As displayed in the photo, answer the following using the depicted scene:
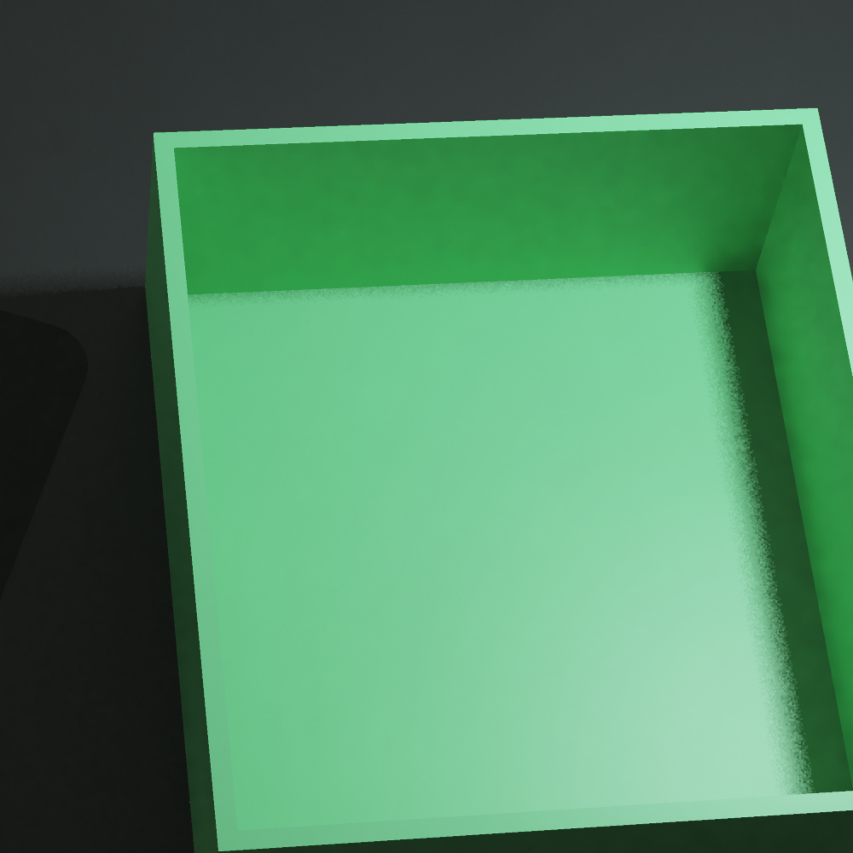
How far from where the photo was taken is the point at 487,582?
115.5cm

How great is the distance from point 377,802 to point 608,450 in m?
0.150

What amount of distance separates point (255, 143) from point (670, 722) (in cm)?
22.4

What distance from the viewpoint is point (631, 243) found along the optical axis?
1.203 meters

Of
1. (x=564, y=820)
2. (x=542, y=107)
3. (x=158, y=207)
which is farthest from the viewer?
(x=542, y=107)

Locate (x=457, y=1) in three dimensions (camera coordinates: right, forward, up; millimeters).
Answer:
(11, 1276, 150)

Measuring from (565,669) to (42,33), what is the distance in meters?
0.298

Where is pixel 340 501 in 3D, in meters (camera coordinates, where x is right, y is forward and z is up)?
(-0.028, 1.165, -0.024)

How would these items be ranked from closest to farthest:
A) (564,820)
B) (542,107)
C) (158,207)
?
1. (564,820)
2. (158,207)
3. (542,107)

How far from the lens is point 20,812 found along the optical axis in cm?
110.2

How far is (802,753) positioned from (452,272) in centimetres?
20.2

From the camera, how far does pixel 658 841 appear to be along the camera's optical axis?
1035 millimetres

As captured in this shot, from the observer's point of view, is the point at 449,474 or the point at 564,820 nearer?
the point at 564,820

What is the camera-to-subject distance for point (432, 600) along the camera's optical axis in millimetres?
1150

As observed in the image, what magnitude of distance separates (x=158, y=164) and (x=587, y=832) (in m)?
0.255

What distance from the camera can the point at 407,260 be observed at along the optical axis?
1.196 meters

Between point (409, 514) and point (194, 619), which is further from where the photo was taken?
point (409, 514)

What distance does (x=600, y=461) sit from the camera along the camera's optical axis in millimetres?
1182

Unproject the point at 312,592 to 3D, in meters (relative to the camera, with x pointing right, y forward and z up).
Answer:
(-0.036, 1.147, -0.053)

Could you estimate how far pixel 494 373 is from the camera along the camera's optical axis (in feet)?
3.922

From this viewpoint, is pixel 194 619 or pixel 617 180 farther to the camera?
pixel 617 180

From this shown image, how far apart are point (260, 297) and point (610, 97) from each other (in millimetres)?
152

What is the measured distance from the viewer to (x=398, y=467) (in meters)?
1.173
